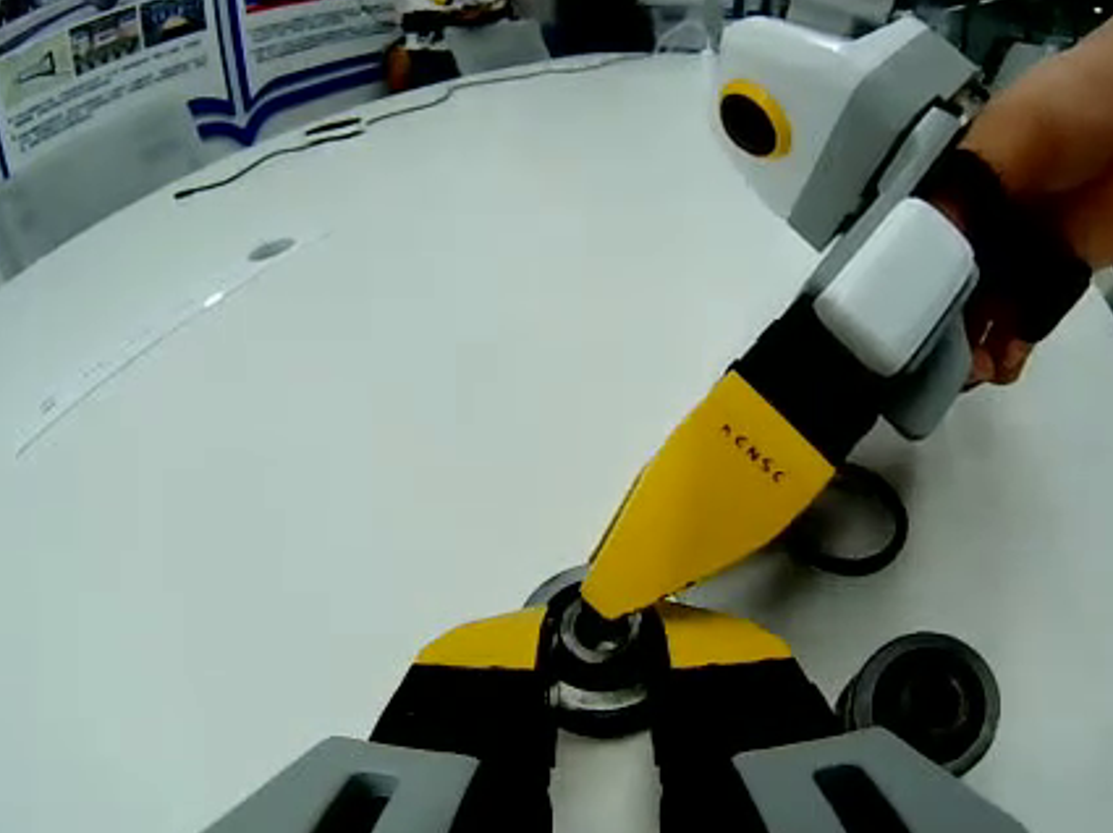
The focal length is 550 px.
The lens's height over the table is 5.6 inches.
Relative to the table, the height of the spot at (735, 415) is 2.5 inches.
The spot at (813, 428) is 2.5 inches above the table.
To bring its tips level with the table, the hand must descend 1.0 inches.
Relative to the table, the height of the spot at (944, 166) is 4.3 inches.
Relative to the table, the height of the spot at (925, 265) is 3.8 inches.
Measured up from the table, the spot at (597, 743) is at 0.0 inches.
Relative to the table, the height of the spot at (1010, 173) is 4.4 inches.
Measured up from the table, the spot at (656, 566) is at 1.7 inches.
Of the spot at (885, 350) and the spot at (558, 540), the spot at (558, 540) is lower.
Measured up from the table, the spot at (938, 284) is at 3.7 inches.
